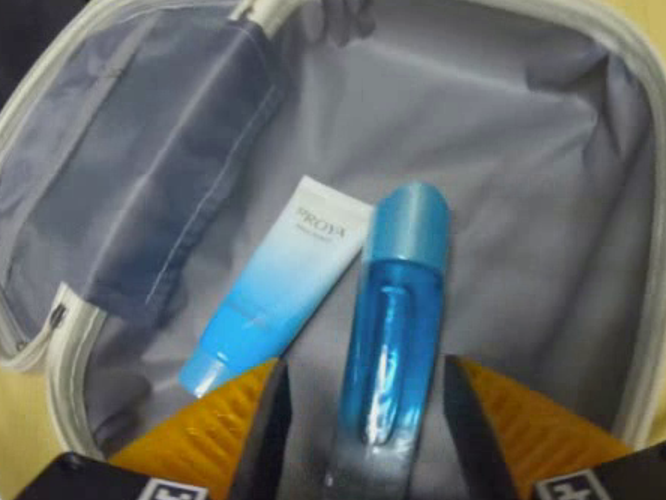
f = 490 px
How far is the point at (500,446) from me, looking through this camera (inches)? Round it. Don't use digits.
Four inches.
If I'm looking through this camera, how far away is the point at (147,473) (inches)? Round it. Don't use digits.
Three inches.
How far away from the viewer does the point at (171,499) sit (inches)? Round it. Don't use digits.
Three inches.
